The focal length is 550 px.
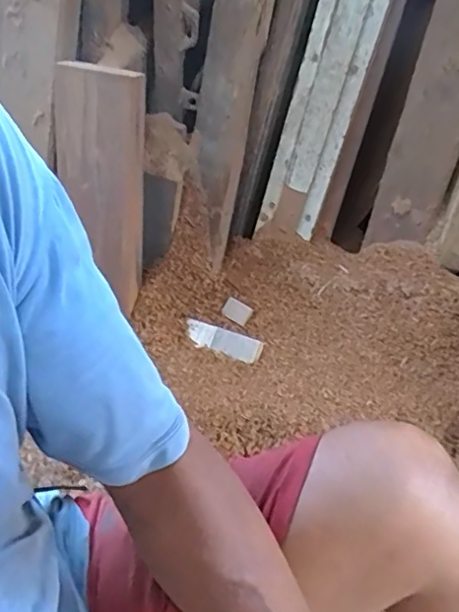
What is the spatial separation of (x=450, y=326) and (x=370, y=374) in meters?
0.16

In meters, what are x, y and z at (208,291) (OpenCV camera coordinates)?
(-0.038, -0.026, 0.992)

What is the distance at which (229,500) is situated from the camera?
370 millimetres

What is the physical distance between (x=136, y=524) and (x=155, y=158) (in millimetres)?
693

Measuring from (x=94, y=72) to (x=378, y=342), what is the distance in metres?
0.61

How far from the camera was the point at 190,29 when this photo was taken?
0.87 meters

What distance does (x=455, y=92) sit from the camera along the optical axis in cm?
85.0

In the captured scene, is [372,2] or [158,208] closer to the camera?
[372,2]

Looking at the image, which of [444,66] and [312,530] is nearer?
[312,530]

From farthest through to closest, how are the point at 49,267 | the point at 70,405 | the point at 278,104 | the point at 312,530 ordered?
the point at 278,104
the point at 312,530
the point at 70,405
the point at 49,267

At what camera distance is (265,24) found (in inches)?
32.83

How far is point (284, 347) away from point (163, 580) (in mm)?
614

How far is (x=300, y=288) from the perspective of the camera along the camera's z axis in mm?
983

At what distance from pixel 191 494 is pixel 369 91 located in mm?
874

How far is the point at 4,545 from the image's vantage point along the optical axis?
30.9 centimetres

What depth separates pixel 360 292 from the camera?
3.138 feet

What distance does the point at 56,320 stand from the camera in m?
0.28

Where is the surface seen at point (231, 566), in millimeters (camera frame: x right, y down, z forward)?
(2, 161, 339)

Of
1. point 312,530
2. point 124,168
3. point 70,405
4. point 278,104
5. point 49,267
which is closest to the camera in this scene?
point 49,267

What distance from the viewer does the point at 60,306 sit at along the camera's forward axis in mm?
285

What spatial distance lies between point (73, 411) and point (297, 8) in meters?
0.77

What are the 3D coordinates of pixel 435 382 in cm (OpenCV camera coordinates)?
(35.0, 13.0, 93.1)

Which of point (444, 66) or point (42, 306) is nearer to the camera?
point (42, 306)
